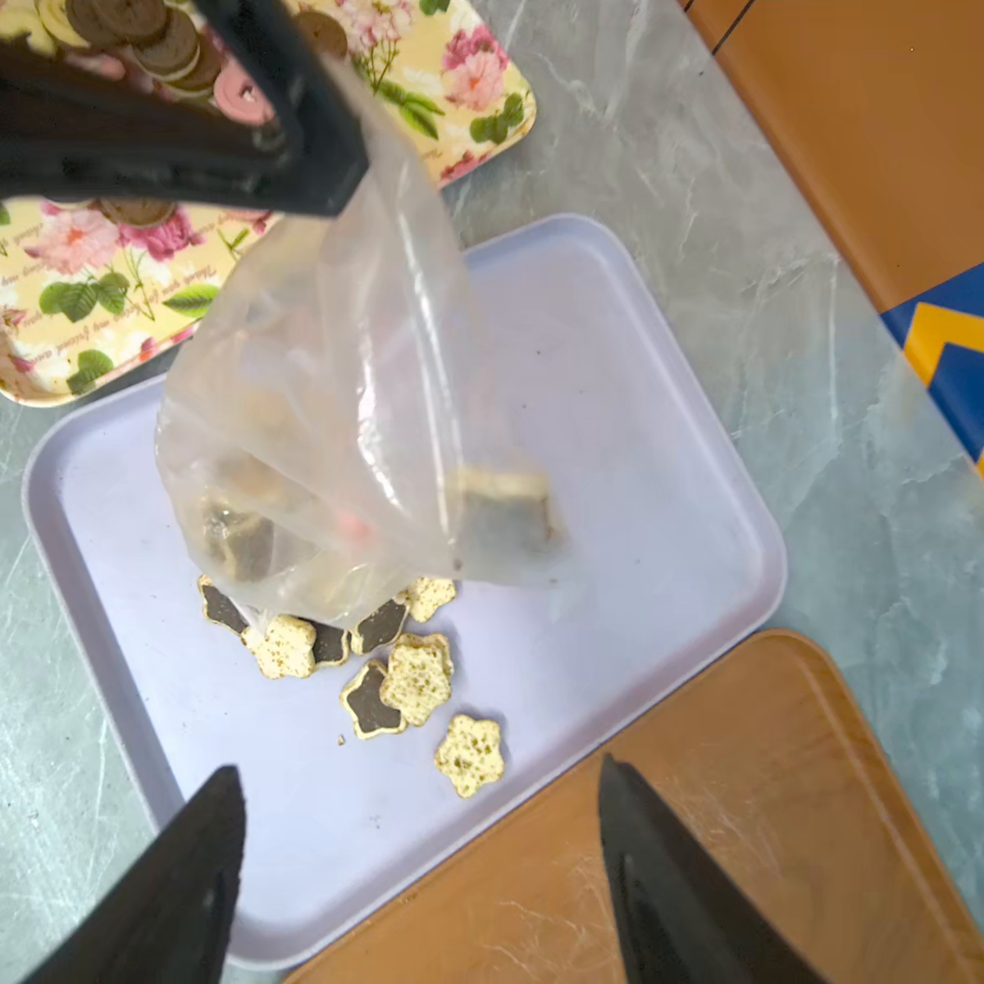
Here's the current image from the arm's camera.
Could you tell me the side and height adjustment to line the gripper up with the floral tray at [67, 295]? 16.2cm left and 4.7cm up to line up with the floral tray at [67, 295].
The wooden tray at [756, 749] is to the right of the end effector, true? Answer yes or no. yes
Tell me how much farther the gripper must advance to line up with the floral tray at [67, 295]. Looks like 19.1cm.
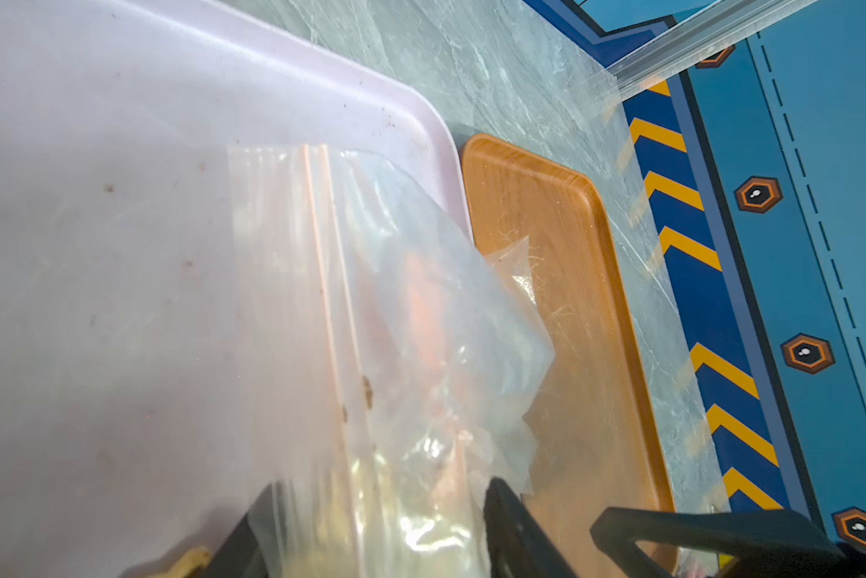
The orange-brown tray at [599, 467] is to the right of the end effector, true? Answer yes or no. yes
Tell me how much farther the gripper must advance to line up with the orange-brown tray. Looks like 13.1cm.
